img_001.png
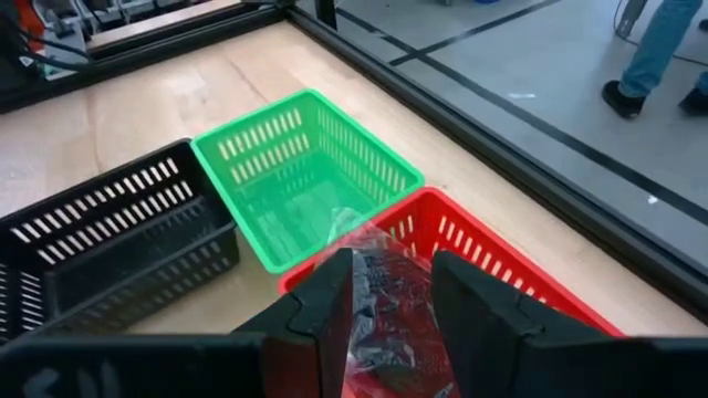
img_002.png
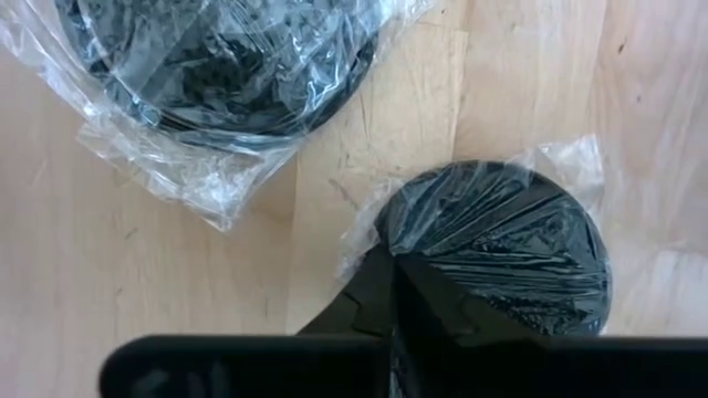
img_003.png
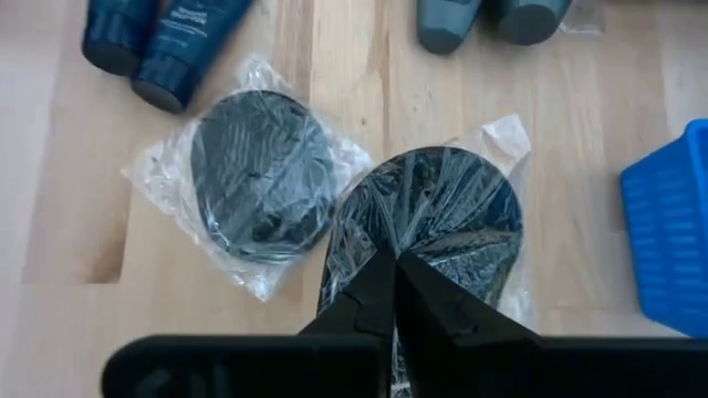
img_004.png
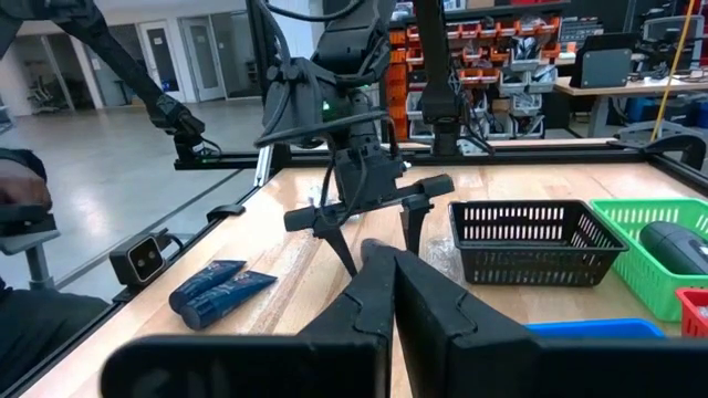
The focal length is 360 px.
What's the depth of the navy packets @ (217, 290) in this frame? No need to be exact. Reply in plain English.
I'd say 15 in.
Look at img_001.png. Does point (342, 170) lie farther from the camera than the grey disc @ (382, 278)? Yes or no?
Yes.
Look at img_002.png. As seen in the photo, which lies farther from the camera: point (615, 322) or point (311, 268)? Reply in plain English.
Farther: point (615, 322)
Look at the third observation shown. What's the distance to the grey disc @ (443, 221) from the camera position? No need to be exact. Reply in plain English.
It's about 4 in away.
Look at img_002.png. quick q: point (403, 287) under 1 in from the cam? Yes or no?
No.
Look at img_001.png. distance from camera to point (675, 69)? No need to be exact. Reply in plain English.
Point (675, 69) sits about 76 in away.
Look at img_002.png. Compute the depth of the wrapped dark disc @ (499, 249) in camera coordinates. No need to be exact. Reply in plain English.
4 in.
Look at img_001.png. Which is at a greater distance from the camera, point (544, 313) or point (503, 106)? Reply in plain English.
That's point (503, 106).
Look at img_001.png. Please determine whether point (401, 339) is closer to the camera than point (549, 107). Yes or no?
Yes.
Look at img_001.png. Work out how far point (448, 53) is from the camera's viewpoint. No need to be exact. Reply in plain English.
About 87 in from the camera.
